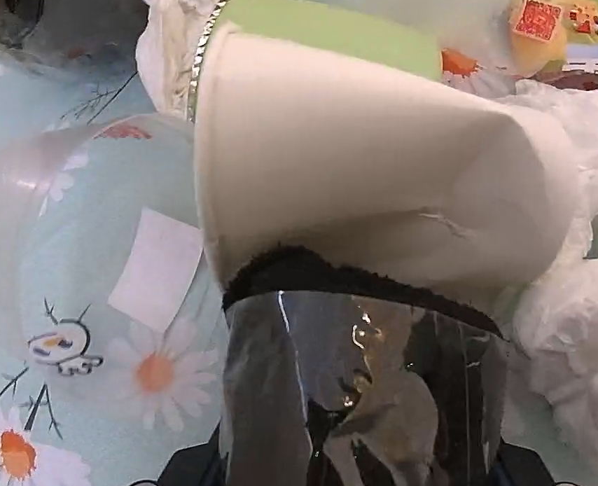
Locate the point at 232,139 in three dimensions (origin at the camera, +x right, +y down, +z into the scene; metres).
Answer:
(-0.013, -0.020, 0.080)

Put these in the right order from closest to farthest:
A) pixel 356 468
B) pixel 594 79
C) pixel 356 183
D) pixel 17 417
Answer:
pixel 356 468, pixel 356 183, pixel 17 417, pixel 594 79

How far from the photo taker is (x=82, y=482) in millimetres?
121

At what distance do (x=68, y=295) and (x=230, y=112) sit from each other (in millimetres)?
117

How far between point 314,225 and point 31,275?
0.451 ft

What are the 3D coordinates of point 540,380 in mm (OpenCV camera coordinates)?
(70, 39, 106)

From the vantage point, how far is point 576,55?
0.145m

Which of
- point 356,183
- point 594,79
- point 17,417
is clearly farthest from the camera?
point 594,79

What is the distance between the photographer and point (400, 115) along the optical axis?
0.275 feet

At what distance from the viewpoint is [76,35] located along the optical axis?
0.158 meters

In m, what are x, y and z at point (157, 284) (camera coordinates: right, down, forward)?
(-0.051, 0.014, 0.149)

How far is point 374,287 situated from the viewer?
0.081m

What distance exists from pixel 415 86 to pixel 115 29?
148 mm

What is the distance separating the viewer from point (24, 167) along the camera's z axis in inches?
7.55

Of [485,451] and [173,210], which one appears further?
[173,210]

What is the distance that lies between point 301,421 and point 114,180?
0.143m

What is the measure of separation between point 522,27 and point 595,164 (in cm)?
8.4

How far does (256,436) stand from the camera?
2.98 inches

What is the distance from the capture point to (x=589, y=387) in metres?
0.087

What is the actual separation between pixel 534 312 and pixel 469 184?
4.1cm

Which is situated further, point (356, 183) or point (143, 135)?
point (143, 135)

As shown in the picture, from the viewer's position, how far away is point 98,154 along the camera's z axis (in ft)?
0.601

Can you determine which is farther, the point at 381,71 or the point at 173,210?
the point at 173,210
